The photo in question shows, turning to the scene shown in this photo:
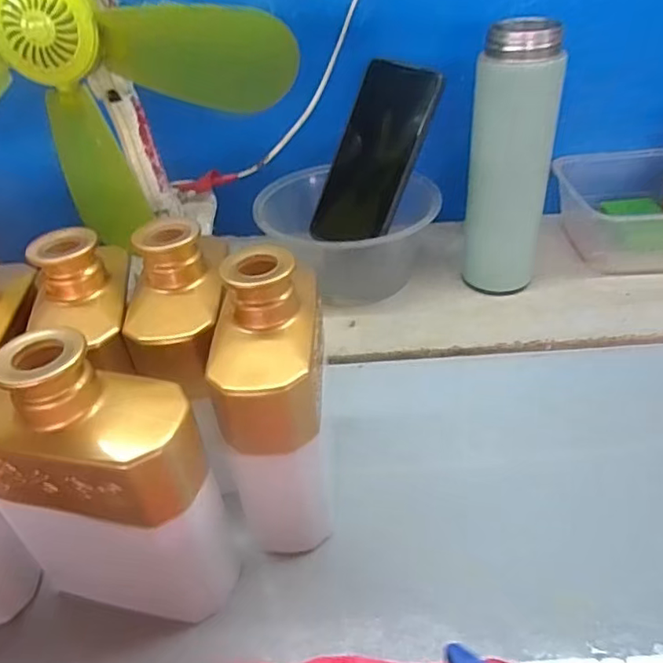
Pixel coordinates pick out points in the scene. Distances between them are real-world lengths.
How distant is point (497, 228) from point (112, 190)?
31.1 cm

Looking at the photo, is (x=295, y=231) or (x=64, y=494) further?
(x=295, y=231)

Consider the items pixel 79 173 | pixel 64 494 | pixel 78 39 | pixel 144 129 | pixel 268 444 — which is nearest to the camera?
pixel 64 494

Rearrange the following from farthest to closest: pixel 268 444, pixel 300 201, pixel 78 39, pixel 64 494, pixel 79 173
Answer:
1. pixel 300 201
2. pixel 79 173
3. pixel 78 39
4. pixel 268 444
5. pixel 64 494

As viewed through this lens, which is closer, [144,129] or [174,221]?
[174,221]

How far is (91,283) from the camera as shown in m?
0.326

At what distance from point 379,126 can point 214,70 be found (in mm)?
142

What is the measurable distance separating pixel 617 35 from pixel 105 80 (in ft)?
1.484

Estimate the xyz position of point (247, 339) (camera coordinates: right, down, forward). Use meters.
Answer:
(-0.042, 0.004, 0.287)

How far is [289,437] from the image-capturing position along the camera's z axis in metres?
0.284

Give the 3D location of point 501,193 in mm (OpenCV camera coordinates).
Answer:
(140, -113, 467)

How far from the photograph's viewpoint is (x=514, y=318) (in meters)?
0.484

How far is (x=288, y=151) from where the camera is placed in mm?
527

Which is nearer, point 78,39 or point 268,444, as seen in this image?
point 268,444

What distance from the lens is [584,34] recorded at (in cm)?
51.7

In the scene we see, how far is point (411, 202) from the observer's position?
50.4 cm

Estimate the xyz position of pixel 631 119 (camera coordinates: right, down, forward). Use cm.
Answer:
(29.8, -21.0, 56.2)

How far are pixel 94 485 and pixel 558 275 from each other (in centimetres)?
43.6

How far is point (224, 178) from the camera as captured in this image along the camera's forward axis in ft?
1.793

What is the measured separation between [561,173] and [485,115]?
174mm

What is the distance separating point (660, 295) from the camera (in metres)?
0.488

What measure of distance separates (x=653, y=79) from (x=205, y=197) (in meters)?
0.444

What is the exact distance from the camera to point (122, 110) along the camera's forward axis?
46.6 centimetres
